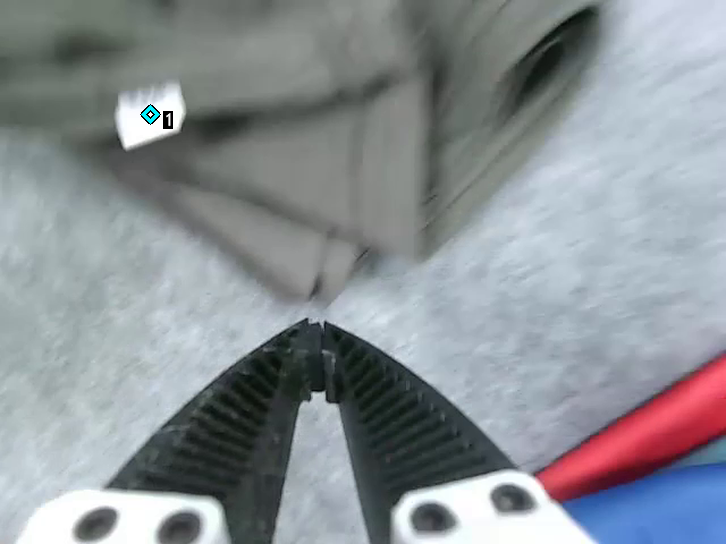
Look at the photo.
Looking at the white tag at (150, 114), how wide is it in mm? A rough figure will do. The span of the white tag at (150, 114) from edge to edge is 22 mm.
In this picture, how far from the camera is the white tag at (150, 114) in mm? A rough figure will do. Measured from the camera, the white tag at (150, 114) is 169 mm away.
